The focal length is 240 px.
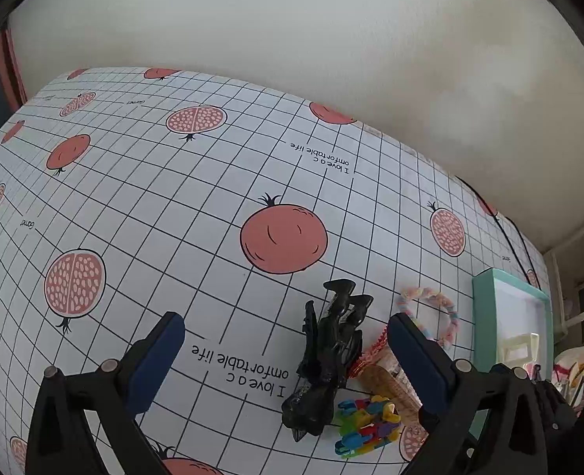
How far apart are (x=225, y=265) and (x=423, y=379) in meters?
0.146

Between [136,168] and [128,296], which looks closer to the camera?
[128,296]

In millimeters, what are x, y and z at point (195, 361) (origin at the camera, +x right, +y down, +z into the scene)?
(-63, 81, 134)

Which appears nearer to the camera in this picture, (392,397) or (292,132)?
(392,397)

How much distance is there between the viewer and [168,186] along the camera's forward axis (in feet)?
0.631

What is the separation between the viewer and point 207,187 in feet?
0.657

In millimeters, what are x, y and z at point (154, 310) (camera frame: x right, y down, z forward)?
(-96, 50, 143)

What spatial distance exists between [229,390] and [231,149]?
0.213 metres

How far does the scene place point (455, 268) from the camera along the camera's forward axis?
0.222 metres

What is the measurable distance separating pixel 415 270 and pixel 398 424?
142 mm

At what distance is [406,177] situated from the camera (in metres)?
0.270

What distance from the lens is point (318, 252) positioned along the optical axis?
0.193 meters

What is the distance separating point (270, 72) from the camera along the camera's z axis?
34.4 cm

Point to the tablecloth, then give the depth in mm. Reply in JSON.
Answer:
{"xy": [148, 211], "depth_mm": 177}

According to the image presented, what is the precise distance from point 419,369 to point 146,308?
0.548ft

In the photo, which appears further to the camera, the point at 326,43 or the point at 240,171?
the point at 326,43

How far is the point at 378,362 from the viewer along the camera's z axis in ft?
0.446

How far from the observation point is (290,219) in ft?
0.664
